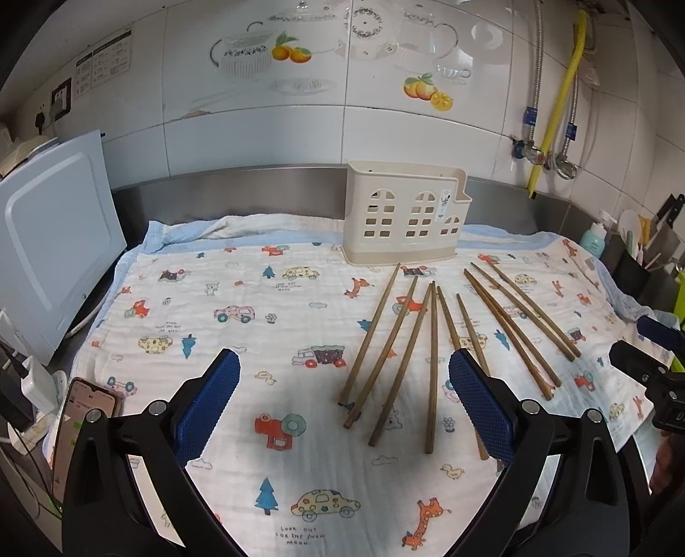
### Distance to pixel 328,128 exceeds distance to the cream plastic utensil holder at pixel 402,214 by how much?
~5.3 cm

### Quick one: depth of the printed cloth at pixel 266,325?
~28.8 cm

### What's the camera depth reading for pixel 472,408?
~8.4 cm

### Where along the depth axis is pixel 336,453, counting from the camera?
~18.3 cm

